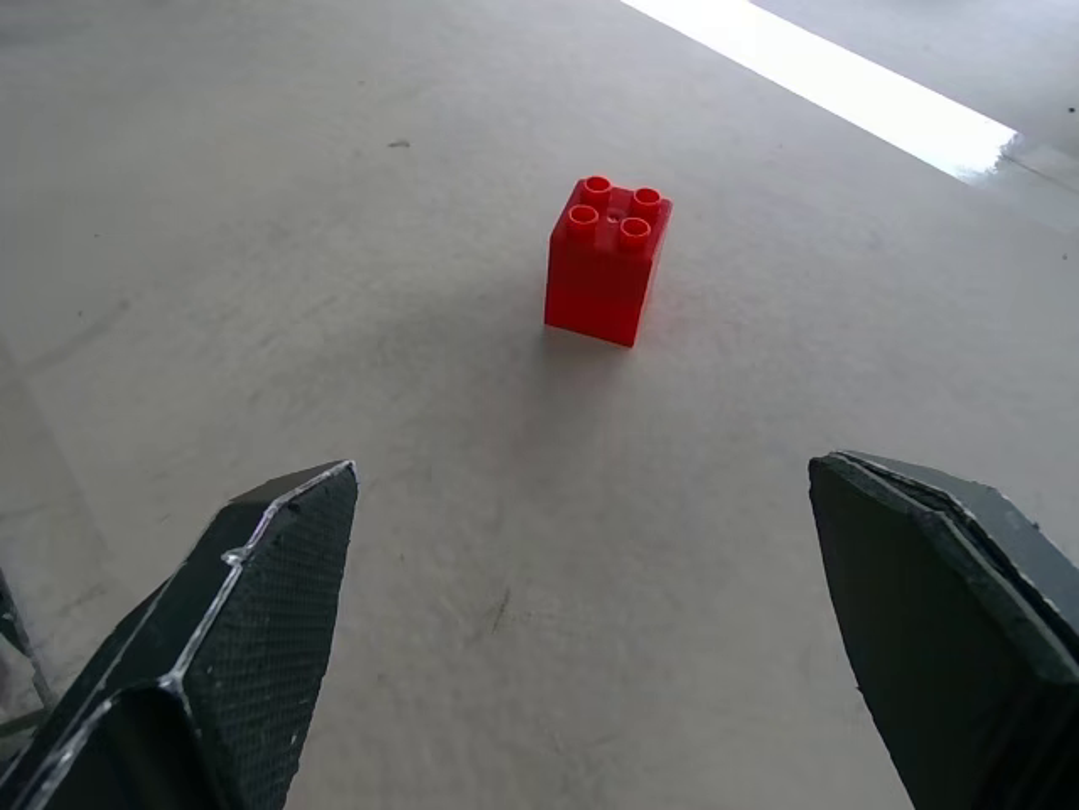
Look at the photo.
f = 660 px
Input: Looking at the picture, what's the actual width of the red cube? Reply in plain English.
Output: A gripper closing on the red cube needs an opening of about 3.1 centimeters.
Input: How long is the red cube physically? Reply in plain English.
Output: End to end, the red cube spans about 4.7 centimeters.
